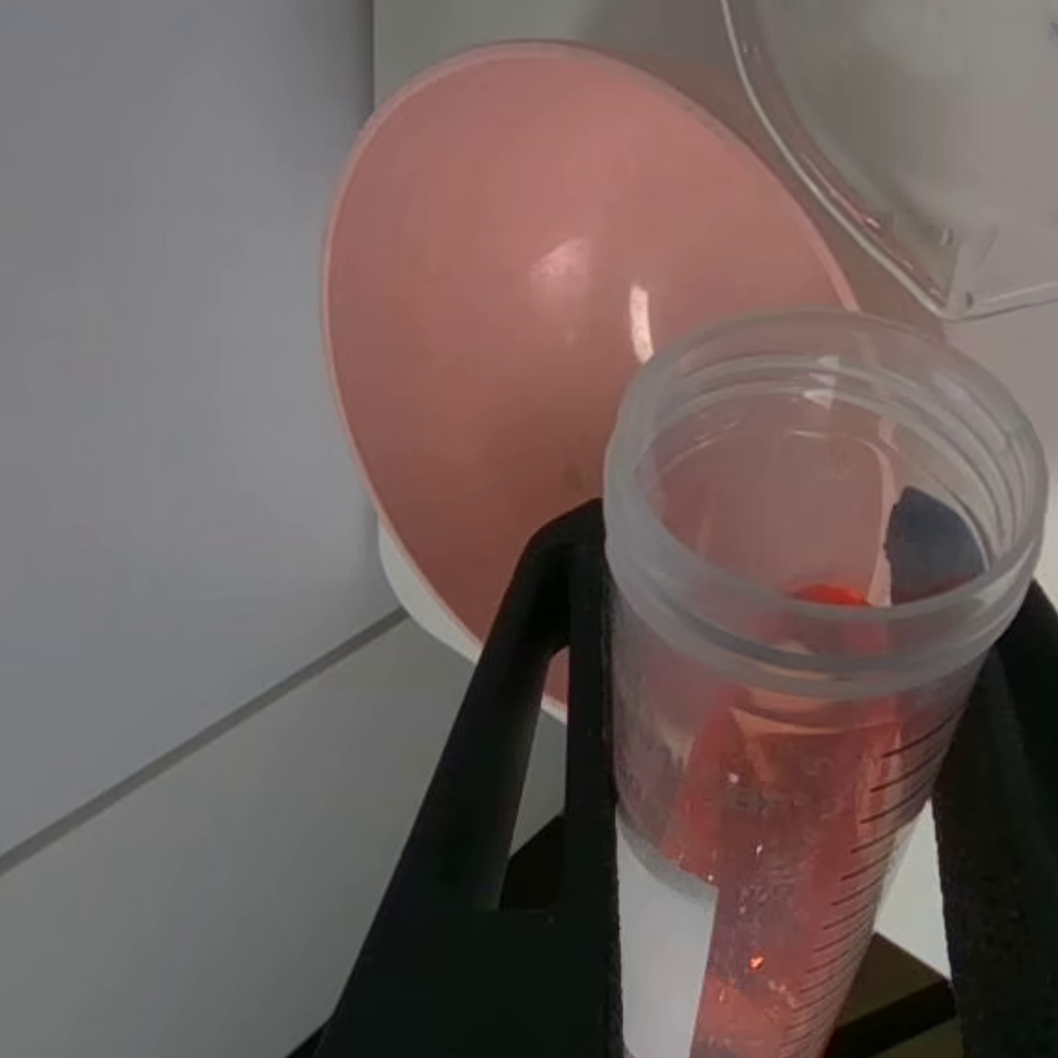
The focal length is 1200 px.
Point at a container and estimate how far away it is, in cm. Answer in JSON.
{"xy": [819, 687], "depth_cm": 9.3}
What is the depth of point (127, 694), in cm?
37.2
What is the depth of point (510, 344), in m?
0.30
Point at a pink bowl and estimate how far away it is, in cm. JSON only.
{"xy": [564, 222], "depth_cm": 27.2}
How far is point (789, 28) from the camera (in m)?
0.26
